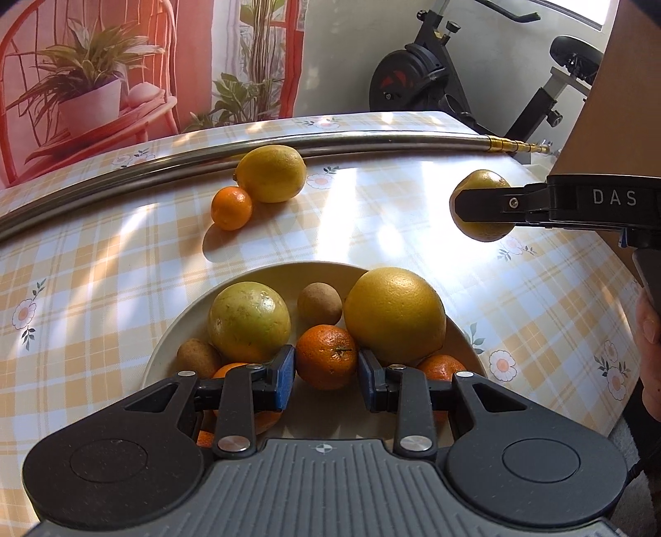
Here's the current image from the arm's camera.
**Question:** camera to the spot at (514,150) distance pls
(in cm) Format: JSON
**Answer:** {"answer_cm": 48.1}

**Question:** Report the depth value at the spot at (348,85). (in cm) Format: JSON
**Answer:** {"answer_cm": 133.3}

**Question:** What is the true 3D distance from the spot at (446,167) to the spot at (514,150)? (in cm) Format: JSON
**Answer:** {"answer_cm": 24.4}

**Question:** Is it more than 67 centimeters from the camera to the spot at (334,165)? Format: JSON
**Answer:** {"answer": false}

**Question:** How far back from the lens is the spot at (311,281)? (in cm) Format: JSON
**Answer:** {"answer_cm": 20.4}

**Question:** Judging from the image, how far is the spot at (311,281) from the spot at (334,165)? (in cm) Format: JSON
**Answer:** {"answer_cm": 19.7}

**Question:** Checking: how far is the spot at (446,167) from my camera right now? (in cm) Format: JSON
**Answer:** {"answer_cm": 38.3}

